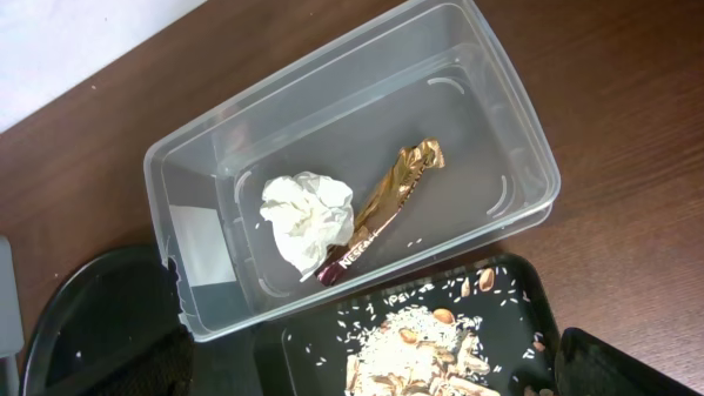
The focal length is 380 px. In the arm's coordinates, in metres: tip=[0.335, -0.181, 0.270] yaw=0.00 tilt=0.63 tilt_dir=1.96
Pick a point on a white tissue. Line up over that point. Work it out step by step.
White tissue: pixel (307, 208)
Going straight down, the gripper lands at: (451, 285)
Gap right in the picture ≈ -0.126 m
Gap up in the picture ≈ 0.069 m
Picture right, in the arm's axes = (cos(yaw), sin(yaw)) = (cos(0.00), sin(0.00)) = (1.000, 0.000)
Picture up, in the arm's axes = (-sin(yaw), cos(yaw)) = (0.000, 1.000)
Move = gap right * picture right + gap up * picture up = -0.126 * (1.000, 0.000) + 0.069 * (0.000, 1.000) = (-0.126, 0.069) m
Goal = tip + move = (0.335, -0.181) + (-0.126, 0.069) = (0.209, -0.112) m
Distance to move = sqrt((-0.126)^2 + 0.069^2) = 0.144 m
Lined up to begin with (within 0.02 m)? 0.144 >= 0.02, so no
